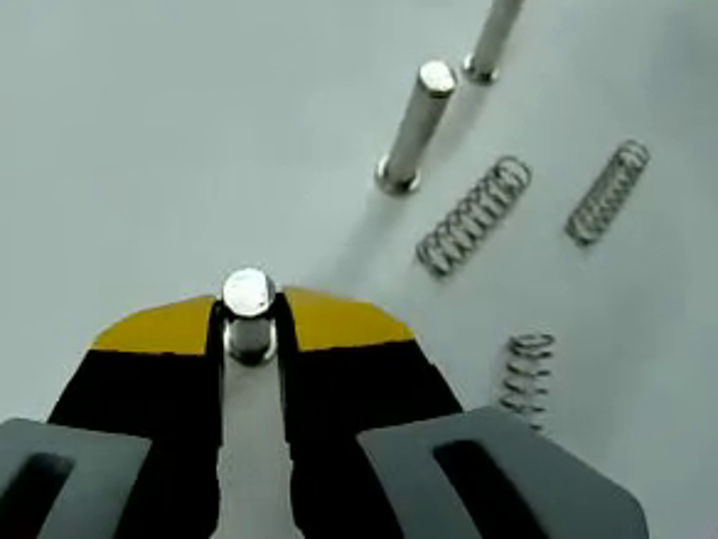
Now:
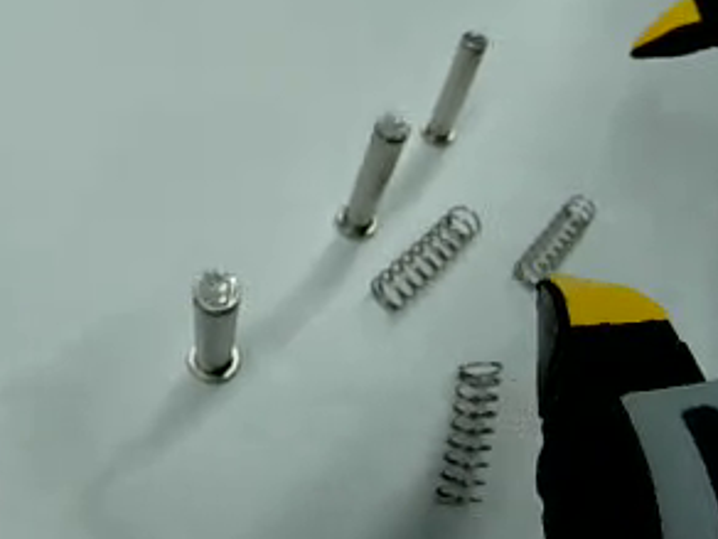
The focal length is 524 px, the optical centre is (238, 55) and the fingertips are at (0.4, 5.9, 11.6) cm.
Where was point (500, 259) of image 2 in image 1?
[552, 214]
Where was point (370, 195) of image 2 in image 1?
[412, 149]
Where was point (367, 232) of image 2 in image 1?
[410, 188]
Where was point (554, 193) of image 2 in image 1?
[604, 137]
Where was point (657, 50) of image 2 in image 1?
out of view
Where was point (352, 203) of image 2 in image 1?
[394, 157]
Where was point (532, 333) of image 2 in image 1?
[585, 296]
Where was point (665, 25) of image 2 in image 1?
out of view
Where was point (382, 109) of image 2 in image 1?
[421, 54]
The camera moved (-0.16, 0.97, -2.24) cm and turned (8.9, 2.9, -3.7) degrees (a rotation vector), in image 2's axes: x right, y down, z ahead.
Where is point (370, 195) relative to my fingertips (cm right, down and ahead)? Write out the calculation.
Same point in image 1: (412, 149)
Lens distortion: small
Without the rotation = (412, 149) rotated by (-8.9, -2.9, 3.7) degrees = (380, 245)
Disparity in y = 245 - 195 = 50 px
Pixels from centre = 245 - 55 = 190 px
Depth = (focal length * move down - pixels from centre * move ahead) / disparity = (524 * 0.97 - 190 * (-2.24)) / 50 = (508.28 - (-425.6)) / 50 = 933.88 / 50 = 18.7 cm
Right of the camera ≈ 4.9 cm
Down from the camera ≈ 5.2 cm
From the fingertips = (right, down, depth) - fingertips = (4.9, 5.2, 18.7) - (0.4, 5.9, 11.6) = (4.5, -0.7, 7.1) cm
Is that point where the fingertips would close? no
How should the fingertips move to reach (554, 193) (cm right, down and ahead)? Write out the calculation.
Same point in image 1: (604, 137)
Lens distortion: too large to triangulate
Estimated depth ≈ 21.7 cm
Right of the camera ≈ 15.5 cm
Down from the camera ≈ 6.7 cm
From the fingertips = (right, down, depth) - fingertips = (15.5, 6.7, 21.7) - (0.4, 5.9, 11.6) = (15.1, 0.8, 10.1) cm
Is that point where the fingertips would close? no
